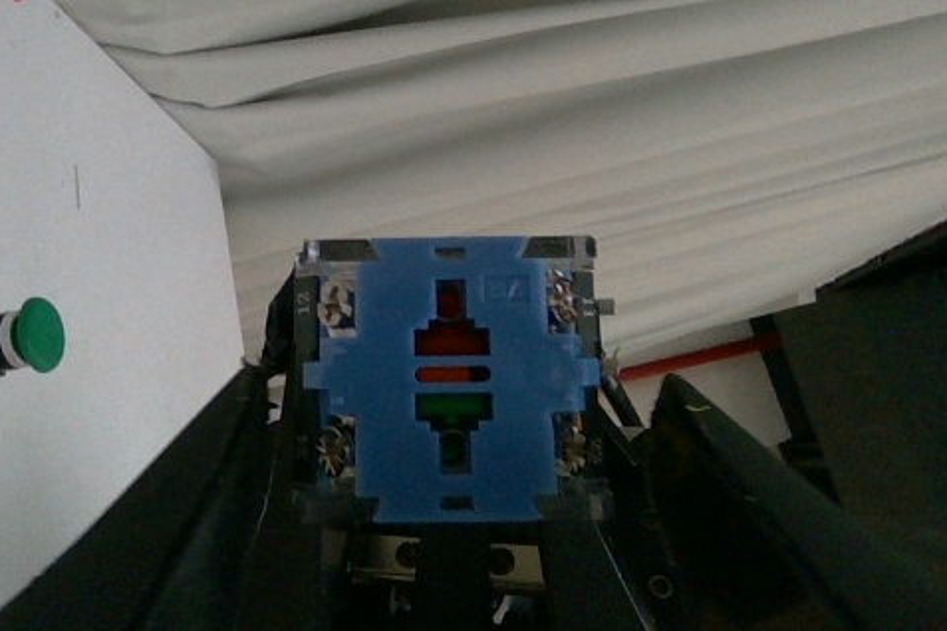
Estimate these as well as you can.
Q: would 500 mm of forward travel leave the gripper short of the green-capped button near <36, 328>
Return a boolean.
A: False
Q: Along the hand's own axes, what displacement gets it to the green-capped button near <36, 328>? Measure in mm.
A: 179 mm to the left, 180 mm down, 229 mm forward.
